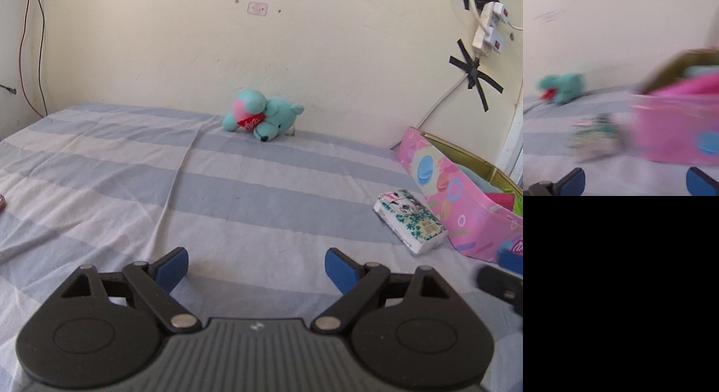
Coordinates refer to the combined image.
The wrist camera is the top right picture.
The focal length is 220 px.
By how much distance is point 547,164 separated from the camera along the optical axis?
255mm

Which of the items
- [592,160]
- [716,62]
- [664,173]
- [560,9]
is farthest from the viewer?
[560,9]

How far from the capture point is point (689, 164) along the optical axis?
196mm

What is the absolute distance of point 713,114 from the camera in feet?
0.543

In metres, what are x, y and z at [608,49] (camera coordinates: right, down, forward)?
(-0.031, -0.120, 0.526)

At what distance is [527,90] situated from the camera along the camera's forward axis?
642 millimetres

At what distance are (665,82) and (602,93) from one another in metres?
0.219

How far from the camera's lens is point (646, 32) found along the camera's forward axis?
0.486 m

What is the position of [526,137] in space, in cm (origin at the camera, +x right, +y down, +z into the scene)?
(-16.5, 6.5, 34.9)

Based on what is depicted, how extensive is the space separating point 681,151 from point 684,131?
0.89 inches

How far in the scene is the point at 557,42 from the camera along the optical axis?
0.555 meters

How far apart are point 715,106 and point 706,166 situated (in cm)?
6.3

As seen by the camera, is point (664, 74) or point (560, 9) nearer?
point (664, 74)

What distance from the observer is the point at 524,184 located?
0.223 meters

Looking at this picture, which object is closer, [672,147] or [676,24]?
[672,147]

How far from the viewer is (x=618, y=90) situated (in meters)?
0.489

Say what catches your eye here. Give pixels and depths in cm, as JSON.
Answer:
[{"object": "pink pack", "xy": [693, 85], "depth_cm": 20.4}]

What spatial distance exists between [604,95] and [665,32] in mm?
198
